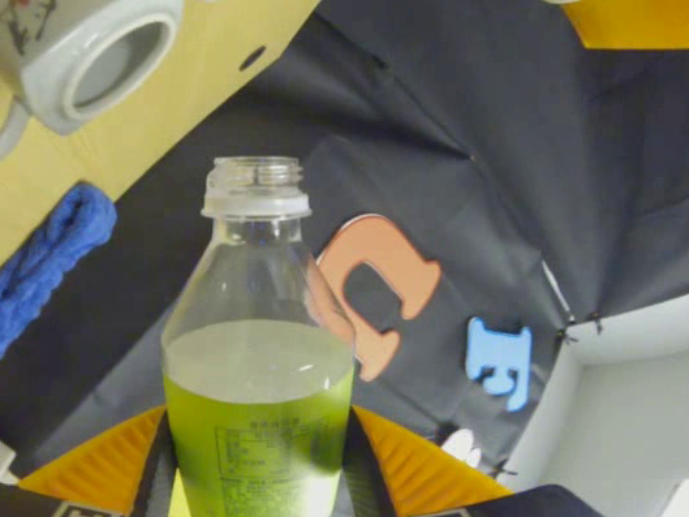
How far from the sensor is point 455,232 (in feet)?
3.795

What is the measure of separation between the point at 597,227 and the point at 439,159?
0.566 metres

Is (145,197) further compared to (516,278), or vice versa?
(516,278)

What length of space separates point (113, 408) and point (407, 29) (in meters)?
1.050

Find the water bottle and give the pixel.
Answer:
[258,377]

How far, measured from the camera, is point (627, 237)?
3.650ft

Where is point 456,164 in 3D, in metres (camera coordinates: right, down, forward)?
(0.346, -0.311, 1.206)

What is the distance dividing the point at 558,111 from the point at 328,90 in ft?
1.845

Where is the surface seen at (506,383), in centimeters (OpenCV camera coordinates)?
(54.6, 46.8, 126.1)

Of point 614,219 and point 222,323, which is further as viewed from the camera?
point 614,219

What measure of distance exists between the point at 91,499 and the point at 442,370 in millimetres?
1092

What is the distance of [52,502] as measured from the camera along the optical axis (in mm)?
59

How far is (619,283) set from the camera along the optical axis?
1.354m

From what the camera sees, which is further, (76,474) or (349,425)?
(349,425)

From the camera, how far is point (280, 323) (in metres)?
0.113

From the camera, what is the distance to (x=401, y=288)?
1.009 m

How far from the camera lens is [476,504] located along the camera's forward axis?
77 mm

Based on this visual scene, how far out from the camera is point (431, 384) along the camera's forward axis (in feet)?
3.437
